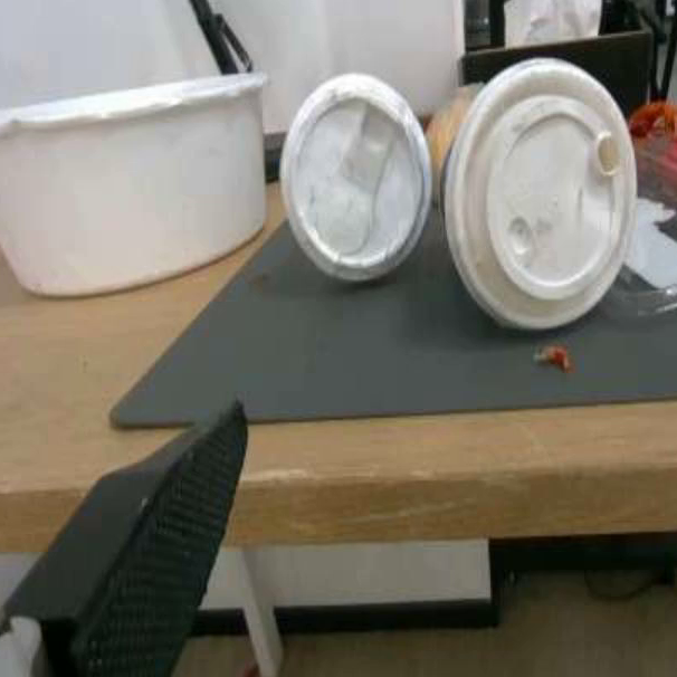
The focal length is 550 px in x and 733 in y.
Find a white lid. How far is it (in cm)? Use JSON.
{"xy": [541, 171], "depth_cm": 22.7}
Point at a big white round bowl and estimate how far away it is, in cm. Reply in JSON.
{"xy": [112, 191], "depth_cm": 34.5}
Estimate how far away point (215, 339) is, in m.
0.29
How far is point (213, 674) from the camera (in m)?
1.08
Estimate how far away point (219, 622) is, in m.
1.12
